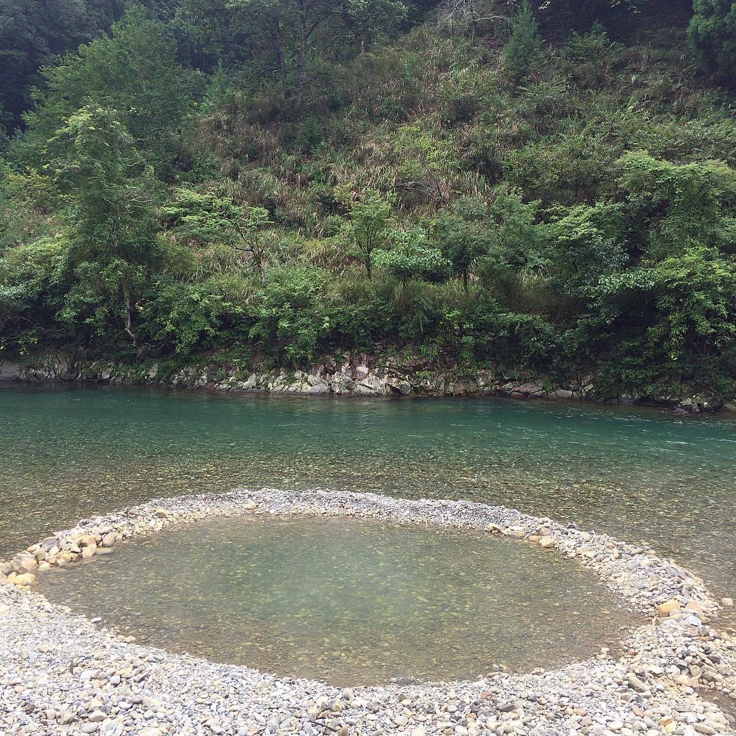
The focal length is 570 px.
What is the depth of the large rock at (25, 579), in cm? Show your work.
Edge pixels: (13, 581), (35, 577)
True size ~ 30.2 cm
Size in the image = sqrt((35 - 13)**2 + (581 - 577)**2) = 22 px
Distance = focal length * true size / size in the image = 570 * 30.2 / 22 = 782.5 cm
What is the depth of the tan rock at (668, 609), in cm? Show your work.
Edge pixels: (657, 611), (681, 606)
True size ~ 28.9 cm
Size in the image = sqrt((681 - 657)**2 + (611 - 606)**2) = 25 px
Distance = focal length * true size / size in the image = 570 * 28.9 / 25 = 658.9 cm
